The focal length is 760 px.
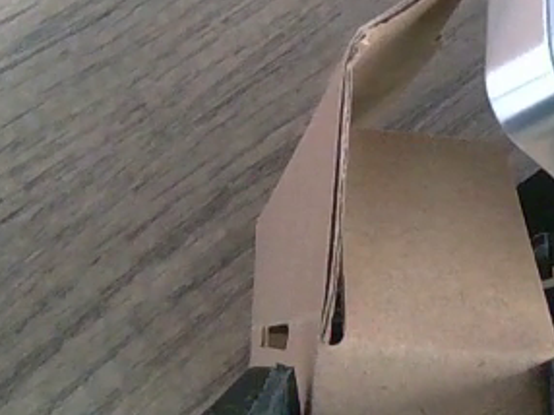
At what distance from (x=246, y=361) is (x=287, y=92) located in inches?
3.04

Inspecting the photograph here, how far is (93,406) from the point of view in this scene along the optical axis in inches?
8.39

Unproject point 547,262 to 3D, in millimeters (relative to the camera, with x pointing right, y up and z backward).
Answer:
(51, -11, -139)

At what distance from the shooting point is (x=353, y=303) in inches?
3.60

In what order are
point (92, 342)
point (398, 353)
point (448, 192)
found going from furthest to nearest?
point (92, 342), point (448, 192), point (398, 353)

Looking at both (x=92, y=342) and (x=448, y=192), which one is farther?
(x=92, y=342)

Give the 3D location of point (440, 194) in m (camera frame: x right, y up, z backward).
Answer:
(0.025, 0.002, -0.112)

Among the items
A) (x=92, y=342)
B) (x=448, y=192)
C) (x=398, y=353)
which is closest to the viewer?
(x=398, y=353)

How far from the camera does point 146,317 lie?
21.7cm

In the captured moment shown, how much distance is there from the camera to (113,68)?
0.740 feet

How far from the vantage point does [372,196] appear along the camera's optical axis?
110mm

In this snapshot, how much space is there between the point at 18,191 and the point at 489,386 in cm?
16.4

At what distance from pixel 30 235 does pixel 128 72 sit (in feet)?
0.169

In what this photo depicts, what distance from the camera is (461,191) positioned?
11.4 centimetres

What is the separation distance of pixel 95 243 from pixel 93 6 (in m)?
0.068

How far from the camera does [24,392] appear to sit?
0.700ft

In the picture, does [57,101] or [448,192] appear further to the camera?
[57,101]

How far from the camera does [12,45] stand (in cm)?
22.5

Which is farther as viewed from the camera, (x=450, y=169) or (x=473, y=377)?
(x=450, y=169)

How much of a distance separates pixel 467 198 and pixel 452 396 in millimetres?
35

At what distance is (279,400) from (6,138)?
0.157m

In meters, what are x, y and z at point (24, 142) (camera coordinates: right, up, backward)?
(-0.068, 0.018, -0.222)

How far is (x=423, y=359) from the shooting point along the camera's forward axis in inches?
3.41
